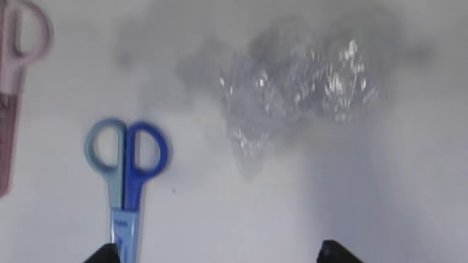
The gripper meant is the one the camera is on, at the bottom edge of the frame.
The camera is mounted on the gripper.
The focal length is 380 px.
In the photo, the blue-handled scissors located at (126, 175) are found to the left of the gripper.
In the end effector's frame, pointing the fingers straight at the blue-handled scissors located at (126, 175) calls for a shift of 5.5 cm left and 3.1 cm down.
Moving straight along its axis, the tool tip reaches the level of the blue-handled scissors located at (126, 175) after 12.6 cm.
